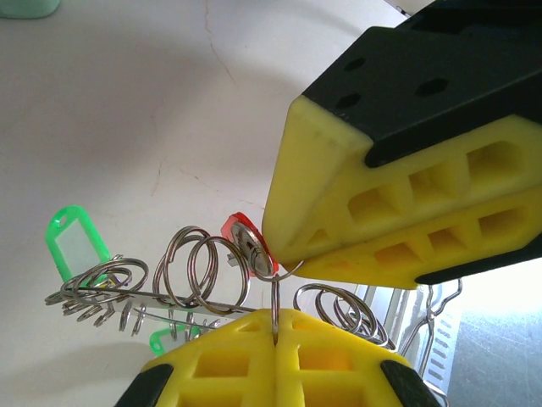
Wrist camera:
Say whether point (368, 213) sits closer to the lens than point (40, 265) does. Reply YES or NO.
YES
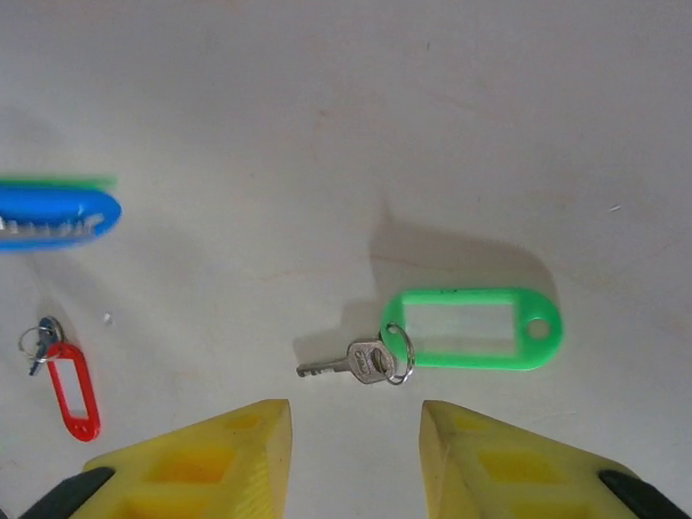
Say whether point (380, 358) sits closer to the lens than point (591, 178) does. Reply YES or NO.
NO
